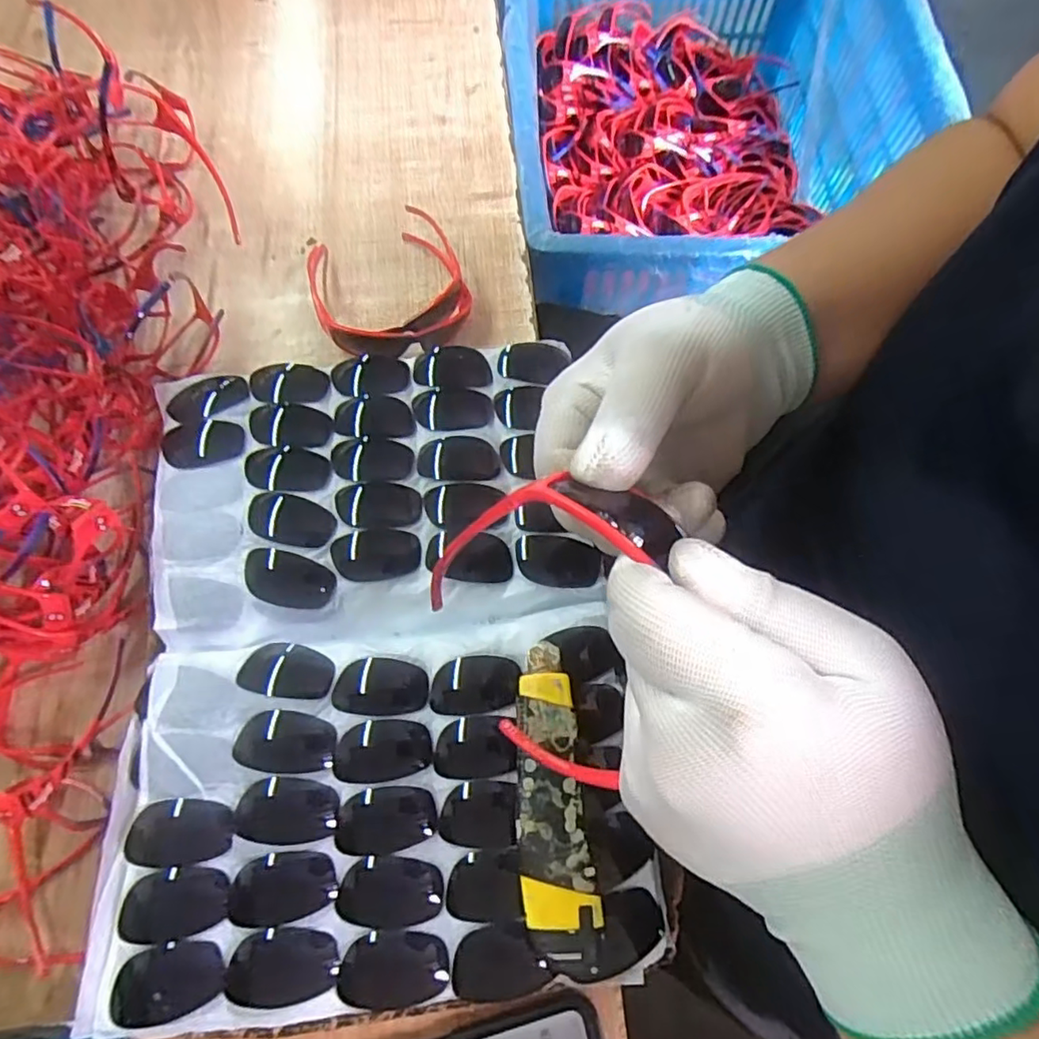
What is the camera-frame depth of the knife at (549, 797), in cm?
33.3
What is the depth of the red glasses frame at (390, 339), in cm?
52.8
